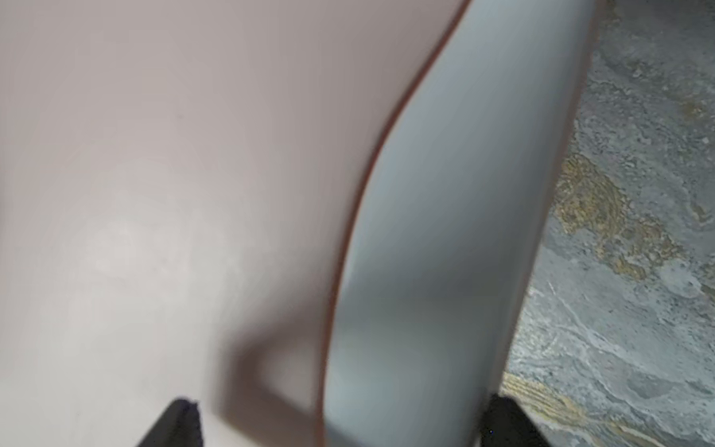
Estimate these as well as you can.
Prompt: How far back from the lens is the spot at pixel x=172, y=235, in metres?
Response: About 0.10 metres

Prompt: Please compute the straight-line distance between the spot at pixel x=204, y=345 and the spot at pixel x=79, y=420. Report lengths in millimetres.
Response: About 40 millimetres

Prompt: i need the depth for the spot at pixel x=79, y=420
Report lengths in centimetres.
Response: About 12 centimetres

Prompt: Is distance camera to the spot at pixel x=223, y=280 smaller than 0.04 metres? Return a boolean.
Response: False

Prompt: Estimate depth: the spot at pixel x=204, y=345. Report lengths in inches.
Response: About 4 inches

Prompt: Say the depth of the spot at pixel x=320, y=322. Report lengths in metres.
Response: About 0.10 metres

